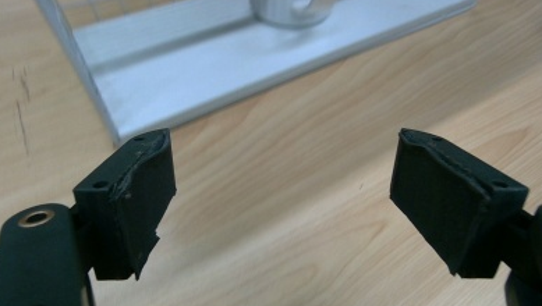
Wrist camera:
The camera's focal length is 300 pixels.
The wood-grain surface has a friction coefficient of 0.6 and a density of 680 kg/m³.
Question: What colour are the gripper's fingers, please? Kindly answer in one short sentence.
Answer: The gripper's fingers are black.

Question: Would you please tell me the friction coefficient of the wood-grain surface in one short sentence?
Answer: The wood-grain surface has a friction coefficient of 0.6.

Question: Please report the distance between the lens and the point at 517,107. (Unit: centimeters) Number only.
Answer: 24.3

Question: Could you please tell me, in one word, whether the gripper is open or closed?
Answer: Open

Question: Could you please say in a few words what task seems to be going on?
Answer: Possibly reaching towards a tray

